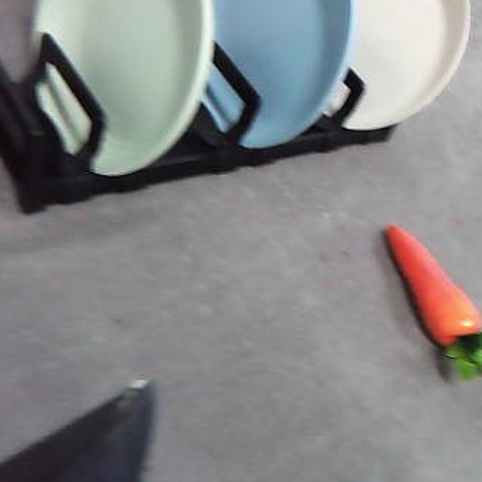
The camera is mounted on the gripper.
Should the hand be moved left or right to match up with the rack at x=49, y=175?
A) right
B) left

B)

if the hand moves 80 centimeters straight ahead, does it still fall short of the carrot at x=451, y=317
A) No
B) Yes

A)

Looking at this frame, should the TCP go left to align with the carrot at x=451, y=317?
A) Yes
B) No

B)

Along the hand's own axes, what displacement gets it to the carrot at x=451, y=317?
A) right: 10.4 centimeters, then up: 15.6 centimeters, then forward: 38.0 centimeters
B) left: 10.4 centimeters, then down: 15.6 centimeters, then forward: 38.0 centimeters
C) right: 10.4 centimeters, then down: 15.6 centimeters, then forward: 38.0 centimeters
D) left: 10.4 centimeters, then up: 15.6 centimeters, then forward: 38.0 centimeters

C)

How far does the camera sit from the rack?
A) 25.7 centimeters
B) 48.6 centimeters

B)

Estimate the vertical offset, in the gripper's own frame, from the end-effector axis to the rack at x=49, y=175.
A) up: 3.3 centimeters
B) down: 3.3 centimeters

B)

